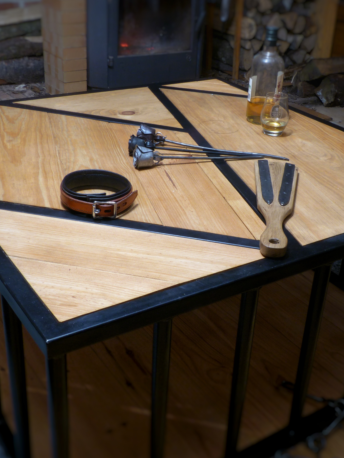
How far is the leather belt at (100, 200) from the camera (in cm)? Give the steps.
Opposite edges: (61, 181), (131, 203)
Physical span ~ 13.4 cm
Span in pixels = sqrt((131 - 61)**2 + (203 - 181)**2) = 73 px
Focal length ~ 600 px
Depth = focal length * physical span / span in pixels = 600 * 13.4 / 73 = 110.1 cm
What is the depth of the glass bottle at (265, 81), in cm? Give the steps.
Opposite edges: (274, 26), (257, 124)
Physical span ~ 25.5 cm
Span in pixels = sqrt((274 - 257)**2 + (124 - 26)**2) = 99 px
Depth = focal length * physical span / span in pixels = 600 * 25.5 / 99 = 154.5 cm
